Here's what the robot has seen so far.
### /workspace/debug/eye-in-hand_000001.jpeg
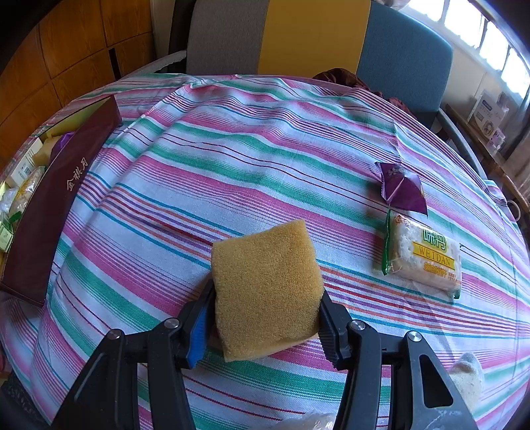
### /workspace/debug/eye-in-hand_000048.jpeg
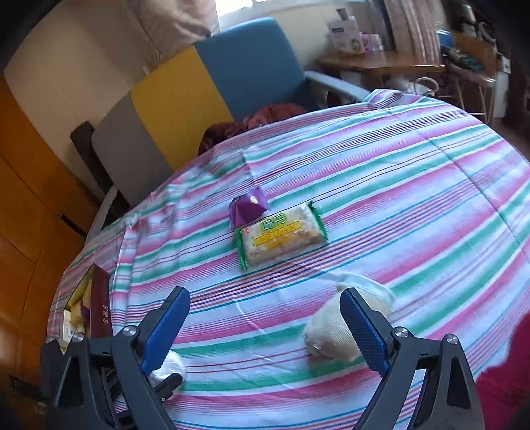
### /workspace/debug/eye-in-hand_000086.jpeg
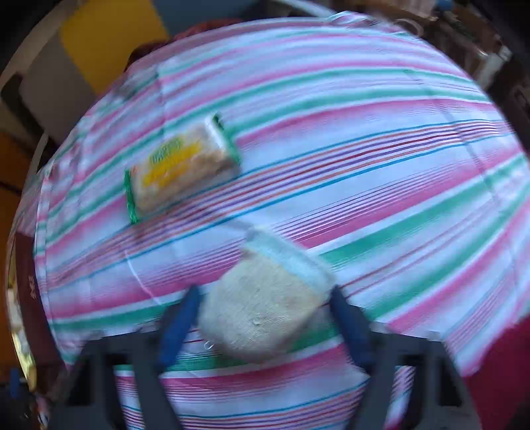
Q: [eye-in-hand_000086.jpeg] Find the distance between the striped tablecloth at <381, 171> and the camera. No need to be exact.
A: 14 centimetres
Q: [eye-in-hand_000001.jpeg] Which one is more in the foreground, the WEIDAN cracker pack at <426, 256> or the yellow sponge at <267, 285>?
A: the yellow sponge
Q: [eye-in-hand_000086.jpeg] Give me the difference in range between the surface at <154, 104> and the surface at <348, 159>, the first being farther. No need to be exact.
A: 5 centimetres
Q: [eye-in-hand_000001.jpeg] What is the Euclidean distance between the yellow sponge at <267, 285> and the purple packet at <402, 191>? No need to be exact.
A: 15 centimetres
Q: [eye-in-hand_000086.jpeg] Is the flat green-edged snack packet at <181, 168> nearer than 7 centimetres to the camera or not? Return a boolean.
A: false
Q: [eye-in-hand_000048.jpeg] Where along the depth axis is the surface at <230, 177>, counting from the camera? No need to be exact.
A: 37 centimetres
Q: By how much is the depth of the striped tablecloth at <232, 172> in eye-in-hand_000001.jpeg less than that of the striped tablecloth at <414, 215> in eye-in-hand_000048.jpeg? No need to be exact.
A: 3 centimetres
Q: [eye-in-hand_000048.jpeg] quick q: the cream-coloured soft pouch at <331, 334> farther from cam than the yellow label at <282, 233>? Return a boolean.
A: false
